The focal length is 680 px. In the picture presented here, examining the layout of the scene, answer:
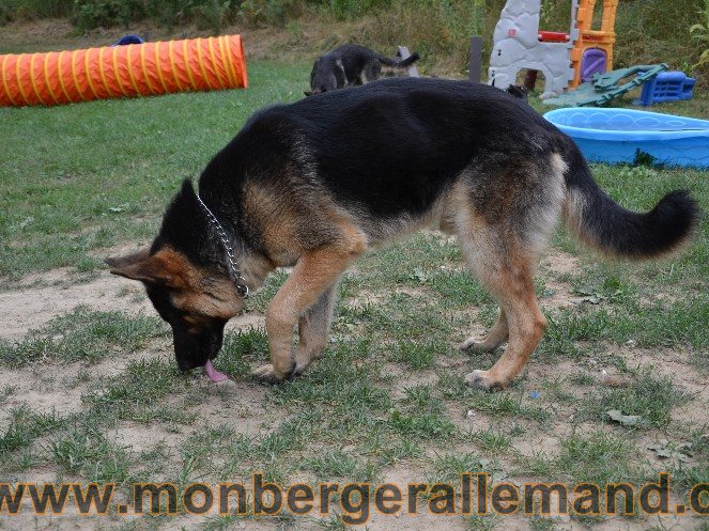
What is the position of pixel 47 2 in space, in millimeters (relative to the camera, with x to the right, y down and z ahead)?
(-13486, -11564, 30219)

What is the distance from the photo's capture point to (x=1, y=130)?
1268cm

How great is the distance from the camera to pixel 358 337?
4821 mm

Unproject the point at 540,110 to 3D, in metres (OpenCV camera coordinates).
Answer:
(3.34, -2.79, 12.19)

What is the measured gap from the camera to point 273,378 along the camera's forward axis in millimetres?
4178

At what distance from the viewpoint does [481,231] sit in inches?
154

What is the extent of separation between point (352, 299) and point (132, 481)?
255 cm

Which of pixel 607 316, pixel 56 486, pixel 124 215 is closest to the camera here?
pixel 56 486

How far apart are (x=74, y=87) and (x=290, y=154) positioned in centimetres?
1316

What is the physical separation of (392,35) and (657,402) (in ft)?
59.4

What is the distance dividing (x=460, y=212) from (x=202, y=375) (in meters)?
1.88

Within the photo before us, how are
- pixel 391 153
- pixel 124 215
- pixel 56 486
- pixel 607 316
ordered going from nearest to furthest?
pixel 56 486
pixel 391 153
pixel 607 316
pixel 124 215

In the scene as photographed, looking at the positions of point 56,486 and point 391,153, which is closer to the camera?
point 56,486

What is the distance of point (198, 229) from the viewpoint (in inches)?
157

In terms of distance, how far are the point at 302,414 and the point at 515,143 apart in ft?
6.37

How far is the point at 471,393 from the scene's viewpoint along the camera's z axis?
12.7ft

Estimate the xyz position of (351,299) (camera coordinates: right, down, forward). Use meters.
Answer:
(-0.02, 0.27, 5.41)

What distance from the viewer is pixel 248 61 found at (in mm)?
22050

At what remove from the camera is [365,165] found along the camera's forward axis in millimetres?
3968

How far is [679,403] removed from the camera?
3612mm

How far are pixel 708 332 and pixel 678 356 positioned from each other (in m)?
0.28

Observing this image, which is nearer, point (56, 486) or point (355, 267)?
point (56, 486)
